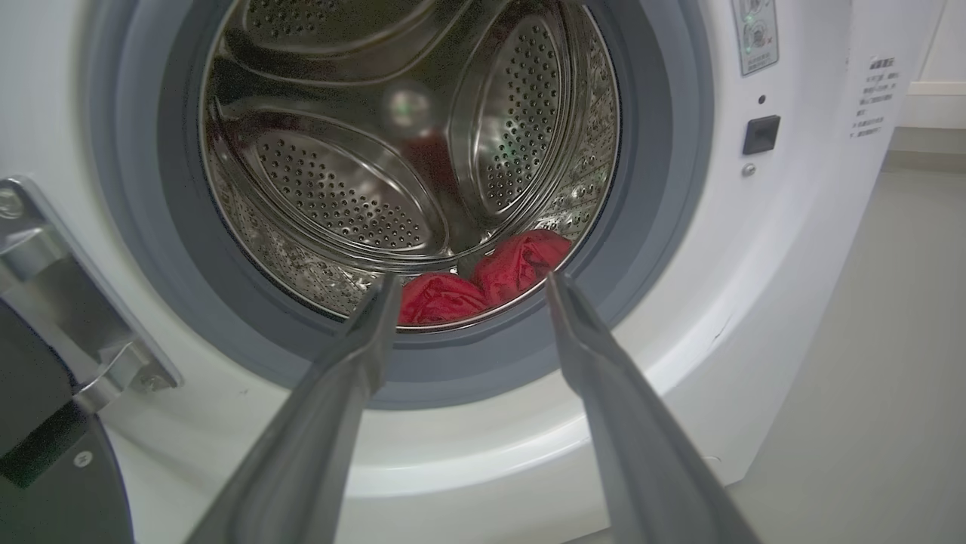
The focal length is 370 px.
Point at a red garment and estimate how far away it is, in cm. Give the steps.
Location: (528, 255)
Opposite edges: (481, 288), (559, 236)
Size in pixels = sqrt((559 - 481)^2 + (288 - 236)^2) = 94 px
Actual size ≈ 10.7 cm
Distance from the camera = focal length * actual size / size in pixels = 370 * 10.7 / 94 = 42.1 cm
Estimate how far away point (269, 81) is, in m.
0.484
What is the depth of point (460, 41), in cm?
50.8
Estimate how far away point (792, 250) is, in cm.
26.5
